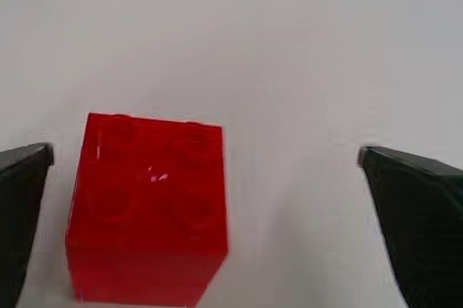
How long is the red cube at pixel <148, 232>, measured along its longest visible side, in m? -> Around 0.05m long.
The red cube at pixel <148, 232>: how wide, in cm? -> Best guess: 3cm.
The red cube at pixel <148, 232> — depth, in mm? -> 89mm or so.
